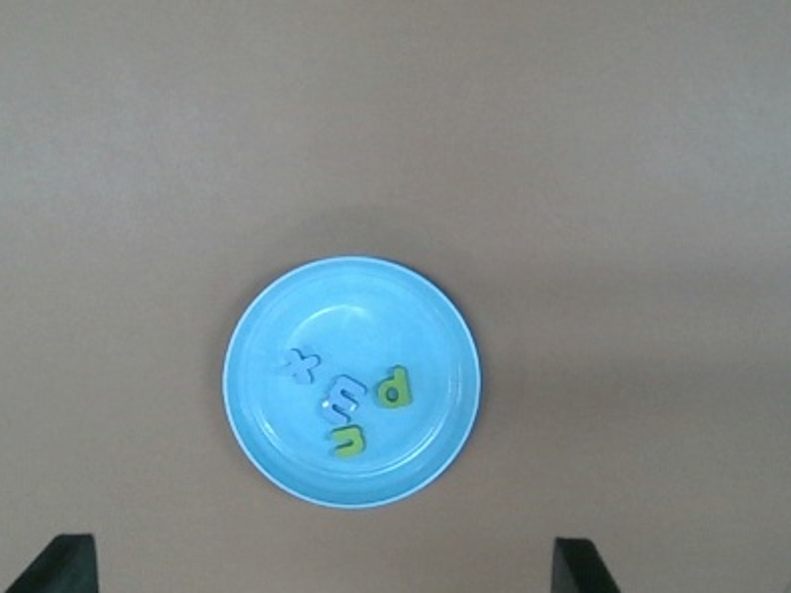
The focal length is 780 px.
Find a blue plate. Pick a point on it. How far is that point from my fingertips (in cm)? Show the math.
Where the fingertips would meet: at (324, 582), depth ≈ 16.4 cm
Blue plate: at (351, 361), depth ≈ 62.4 cm
Ahead = object depth - fingertip depth = 62.4 - 16.4 = 46.0 cm
Right of the fingertips ≈ -0.7 cm
Down from the fingertips ≈ -0.4 cm
Total distance = sqrt(ahead^2 + right^2 + down^2) = sqrt(46.0^2 + (-0.7)^2 + (-0.4)^2) = 46.0 cm
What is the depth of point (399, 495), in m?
0.614
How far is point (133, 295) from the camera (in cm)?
61.9
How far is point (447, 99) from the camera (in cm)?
61.1
